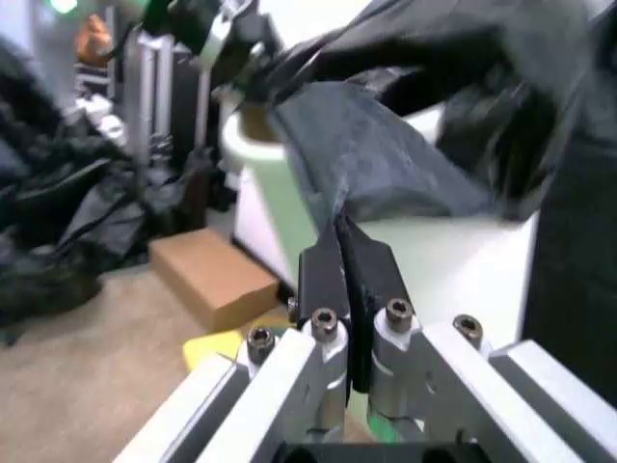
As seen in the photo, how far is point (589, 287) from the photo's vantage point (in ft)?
1.227

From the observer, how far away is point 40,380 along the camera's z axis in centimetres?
50.2

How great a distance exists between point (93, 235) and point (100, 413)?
16.39 inches

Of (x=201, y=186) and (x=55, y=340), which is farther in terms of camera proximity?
(x=201, y=186)

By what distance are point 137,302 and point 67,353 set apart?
6.31 inches

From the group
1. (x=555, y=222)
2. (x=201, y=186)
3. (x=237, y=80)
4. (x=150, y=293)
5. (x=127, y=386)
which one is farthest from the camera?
(x=201, y=186)

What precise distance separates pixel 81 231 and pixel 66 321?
0.739ft

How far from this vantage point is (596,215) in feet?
1.211

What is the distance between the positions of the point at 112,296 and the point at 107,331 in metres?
0.097

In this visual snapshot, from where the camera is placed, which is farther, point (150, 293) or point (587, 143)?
point (150, 293)

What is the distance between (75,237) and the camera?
756 millimetres

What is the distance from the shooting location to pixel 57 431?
1.467ft

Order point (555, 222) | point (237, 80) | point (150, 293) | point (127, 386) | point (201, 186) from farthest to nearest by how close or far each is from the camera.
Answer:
point (201, 186)
point (150, 293)
point (127, 386)
point (555, 222)
point (237, 80)

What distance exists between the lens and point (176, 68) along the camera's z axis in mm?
1158

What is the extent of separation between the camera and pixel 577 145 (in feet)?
1.247

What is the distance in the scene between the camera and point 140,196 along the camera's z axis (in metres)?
0.863

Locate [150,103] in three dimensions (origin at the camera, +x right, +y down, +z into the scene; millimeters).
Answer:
(-571, -362, 1152)

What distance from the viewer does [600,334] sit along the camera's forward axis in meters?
0.369

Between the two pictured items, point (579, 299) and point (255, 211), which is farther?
point (255, 211)

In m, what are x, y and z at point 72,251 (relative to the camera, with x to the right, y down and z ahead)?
(-0.549, 0.029, 0.734)

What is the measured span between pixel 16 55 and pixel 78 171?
11.00 inches

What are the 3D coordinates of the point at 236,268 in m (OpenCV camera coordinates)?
(-0.175, 0.065, 0.802)

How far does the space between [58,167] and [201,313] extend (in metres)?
0.509
